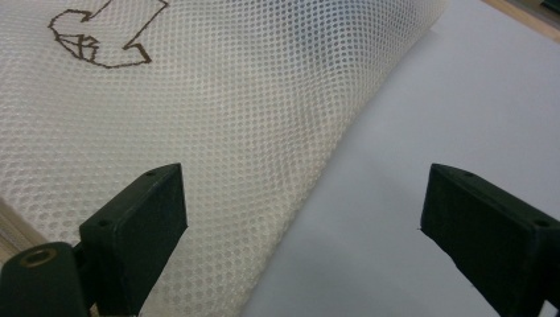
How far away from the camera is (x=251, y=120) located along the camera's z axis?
0.17m

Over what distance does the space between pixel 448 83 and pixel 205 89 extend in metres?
0.20

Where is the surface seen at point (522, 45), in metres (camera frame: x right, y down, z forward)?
(0.257, -0.119, 0.302)

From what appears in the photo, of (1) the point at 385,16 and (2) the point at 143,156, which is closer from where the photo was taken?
(2) the point at 143,156

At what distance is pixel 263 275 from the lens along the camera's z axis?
5.12 inches

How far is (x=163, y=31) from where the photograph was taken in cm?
18.3

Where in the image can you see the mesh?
[198, 112]

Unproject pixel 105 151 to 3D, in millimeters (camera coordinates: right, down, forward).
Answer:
(-86, -3, 140)

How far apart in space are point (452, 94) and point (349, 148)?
11.9 cm

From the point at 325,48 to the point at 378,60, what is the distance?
3.9 cm

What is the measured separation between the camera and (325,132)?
0.16 metres

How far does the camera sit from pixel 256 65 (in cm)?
18.4

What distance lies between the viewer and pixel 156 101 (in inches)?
6.38

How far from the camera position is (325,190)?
0.16 m

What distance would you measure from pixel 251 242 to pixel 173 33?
14.0cm

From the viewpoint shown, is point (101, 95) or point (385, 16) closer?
point (101, 95)

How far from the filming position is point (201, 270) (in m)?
0.10

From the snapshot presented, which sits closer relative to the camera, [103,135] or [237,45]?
[103,135]
